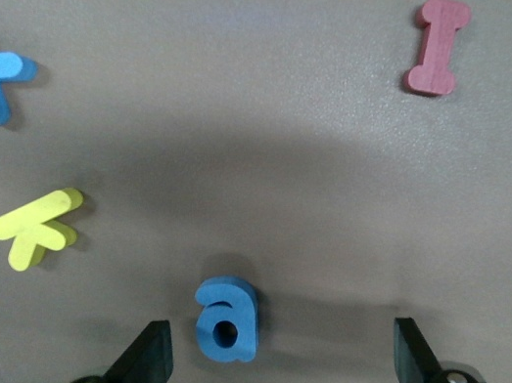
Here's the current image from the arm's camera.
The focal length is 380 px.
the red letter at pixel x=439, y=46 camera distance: 132 mm
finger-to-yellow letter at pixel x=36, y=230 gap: 104 mm
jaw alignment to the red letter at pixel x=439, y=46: 56 mm right; 112 mm up
